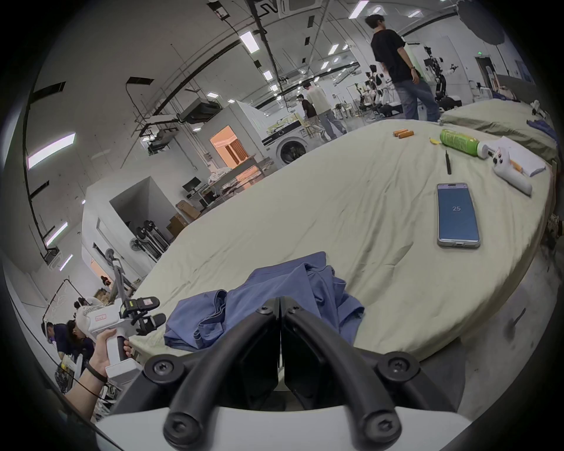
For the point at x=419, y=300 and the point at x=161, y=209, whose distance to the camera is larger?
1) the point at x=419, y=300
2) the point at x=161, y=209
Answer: 2
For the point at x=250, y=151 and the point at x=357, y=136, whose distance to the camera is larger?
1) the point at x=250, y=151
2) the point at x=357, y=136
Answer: 1
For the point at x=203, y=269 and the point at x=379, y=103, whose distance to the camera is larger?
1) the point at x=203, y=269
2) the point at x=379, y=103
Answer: 2
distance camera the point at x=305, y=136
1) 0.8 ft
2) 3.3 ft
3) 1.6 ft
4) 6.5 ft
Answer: 4
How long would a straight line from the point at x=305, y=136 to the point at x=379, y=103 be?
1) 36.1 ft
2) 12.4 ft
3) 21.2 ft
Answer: 2
